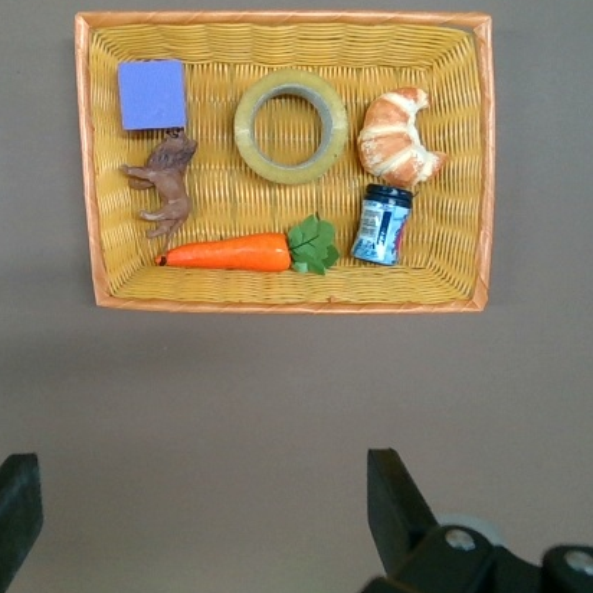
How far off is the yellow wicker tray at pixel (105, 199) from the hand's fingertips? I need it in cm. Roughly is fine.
42
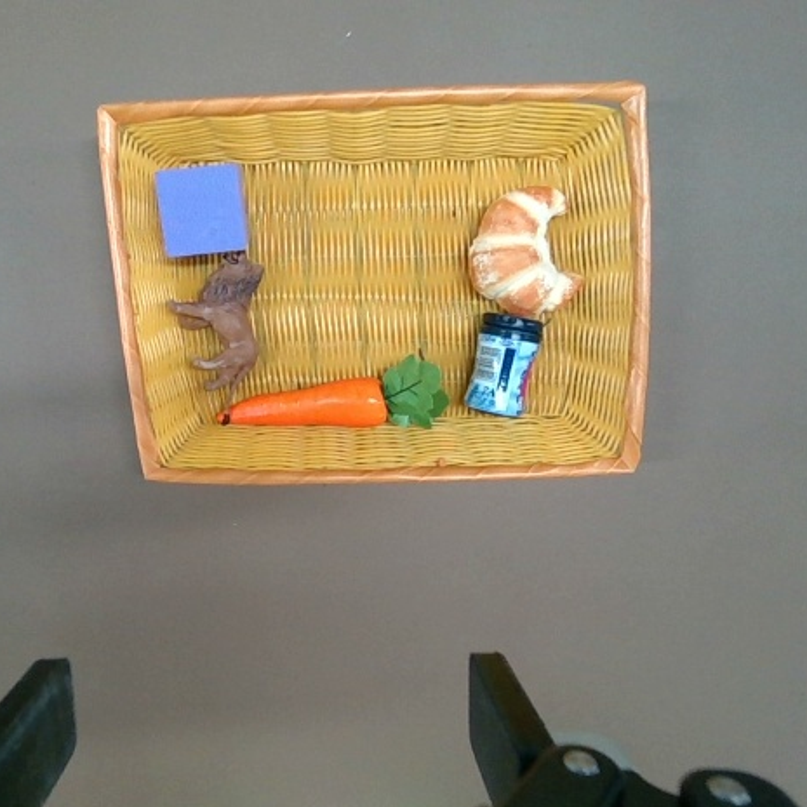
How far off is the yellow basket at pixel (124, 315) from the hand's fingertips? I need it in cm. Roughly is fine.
39
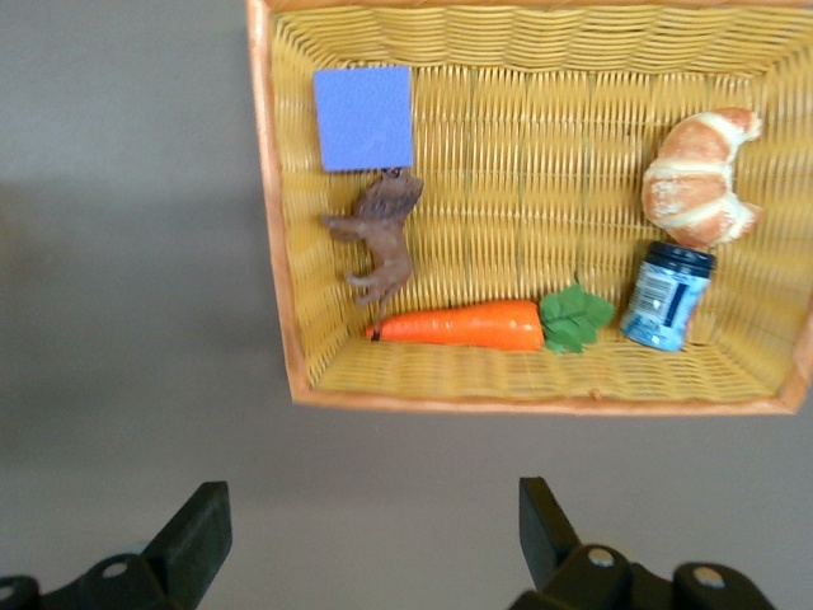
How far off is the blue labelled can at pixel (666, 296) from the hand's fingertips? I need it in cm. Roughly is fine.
29
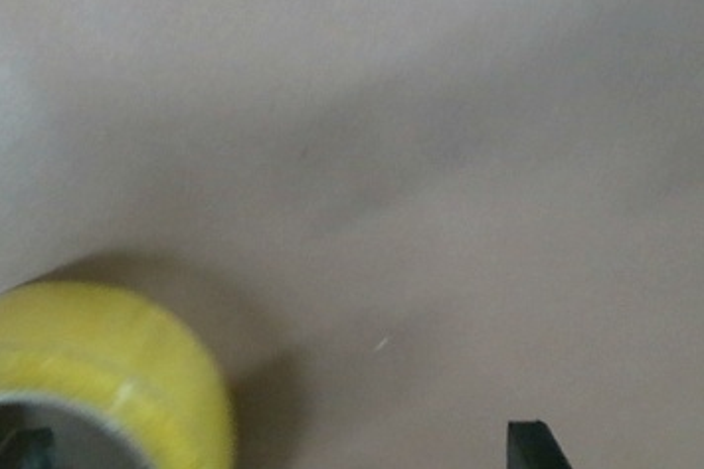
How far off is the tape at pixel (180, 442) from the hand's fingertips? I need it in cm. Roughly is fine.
6
